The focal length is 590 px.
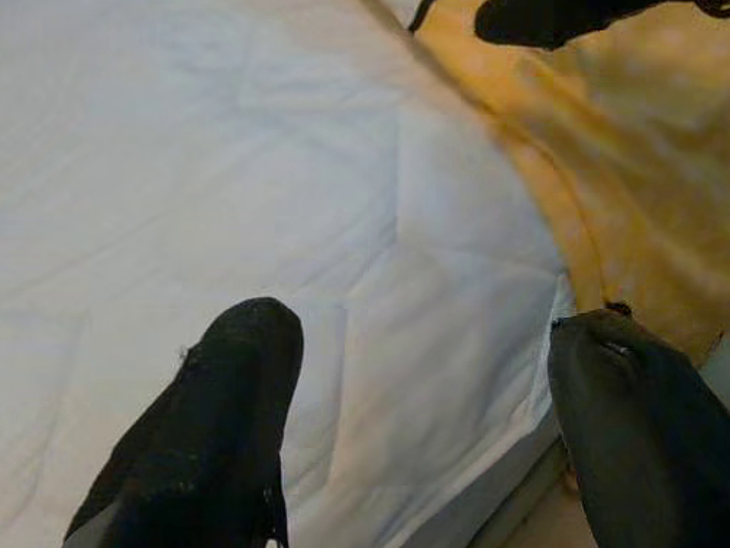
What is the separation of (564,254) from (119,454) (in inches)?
10.43

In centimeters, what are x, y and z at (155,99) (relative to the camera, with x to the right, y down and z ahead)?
(-11.4, -9.5, 32.1)

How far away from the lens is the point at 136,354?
0.820ft

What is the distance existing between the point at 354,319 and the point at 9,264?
0.549 ft

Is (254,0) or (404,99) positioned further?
(254,0)

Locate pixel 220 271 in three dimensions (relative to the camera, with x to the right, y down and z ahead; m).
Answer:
(-0.065, -0.001, 0.265)

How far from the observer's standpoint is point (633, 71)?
12.31 inches

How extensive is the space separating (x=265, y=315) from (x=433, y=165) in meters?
0.213

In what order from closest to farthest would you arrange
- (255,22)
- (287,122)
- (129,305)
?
(129,305) → (287,122) → (255,22)

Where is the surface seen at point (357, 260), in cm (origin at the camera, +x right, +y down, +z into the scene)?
(-0.3, -0.6, 26.8)

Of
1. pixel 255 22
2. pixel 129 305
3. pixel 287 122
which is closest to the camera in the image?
pixel 129 305

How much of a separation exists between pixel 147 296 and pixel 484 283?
0.509 ft

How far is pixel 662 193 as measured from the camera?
0.310 meters

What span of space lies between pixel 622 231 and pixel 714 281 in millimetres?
97

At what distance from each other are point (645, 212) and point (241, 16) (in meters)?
0.265

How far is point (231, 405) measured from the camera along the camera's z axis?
7.0 centimetres

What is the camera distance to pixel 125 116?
0.318 m

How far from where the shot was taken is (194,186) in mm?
288

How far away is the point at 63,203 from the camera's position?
0.294 m

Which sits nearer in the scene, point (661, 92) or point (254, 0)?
point (661, 92)

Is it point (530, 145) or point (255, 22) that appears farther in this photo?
point (255, 22)

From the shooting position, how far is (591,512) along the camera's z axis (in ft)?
0.275

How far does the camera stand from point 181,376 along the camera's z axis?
0.080 m
